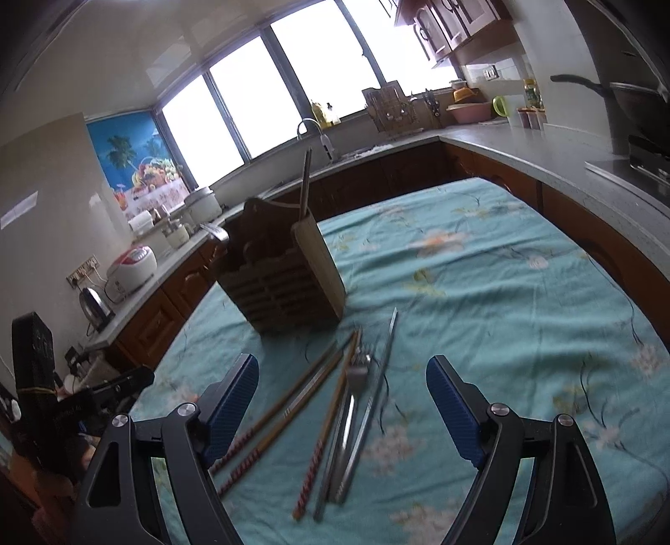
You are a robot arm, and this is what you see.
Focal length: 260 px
camera to the fork at <356, 377> distance pls
0.8 ft

is the surface at <400, 101> closer than 3 ft to the camera
Reply YES or NO.
NO

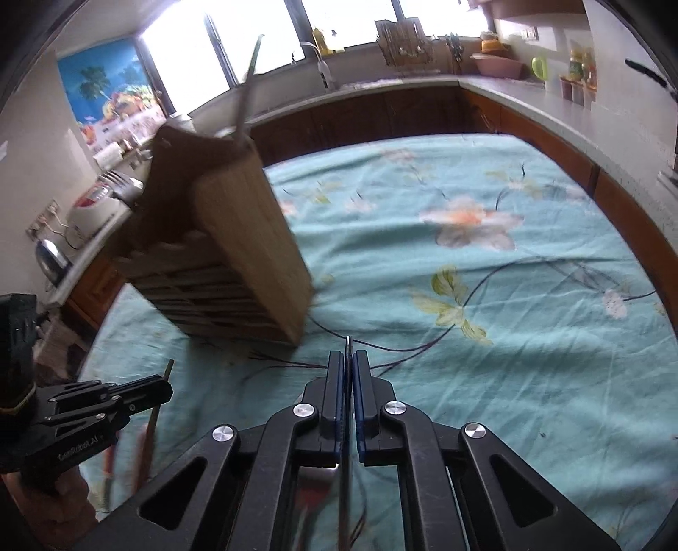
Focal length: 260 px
camera to the surface at <228, 187> distance pls
0.4 ft

is the surface at <237, 124> closer than 0.3 ft to the camera
Reply YES or NO.
NO

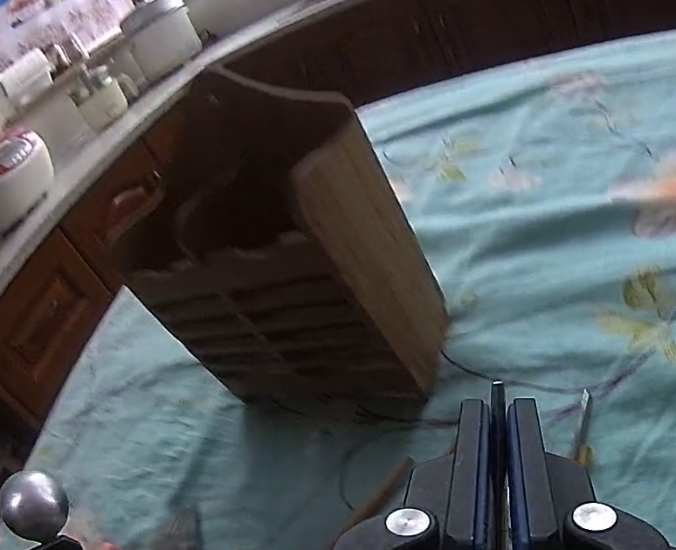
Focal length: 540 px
camera to the surface at <286, 73> distance pls
4.8 ft

is the surface at <42, 101> closer than 4 ft to the camera
Reply YES or NO.
NO

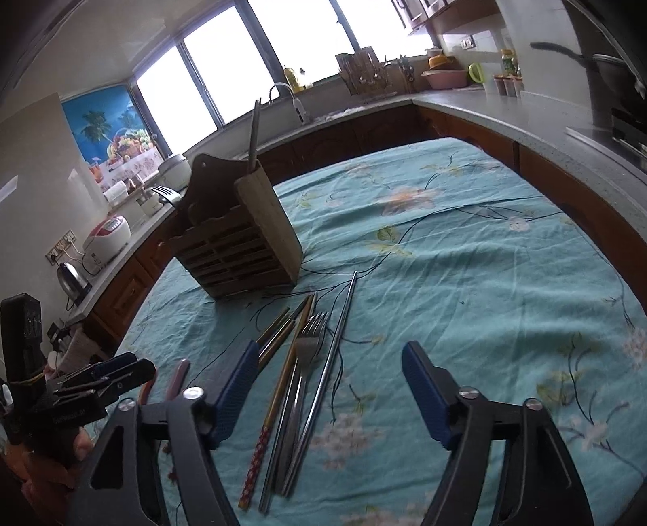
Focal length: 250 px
camera to the fork at <307, 352> distance pls
0.7 ft

is the surface at <138, 302> closer than 7.1 ft to the camera
Reply YES or NO.
YES

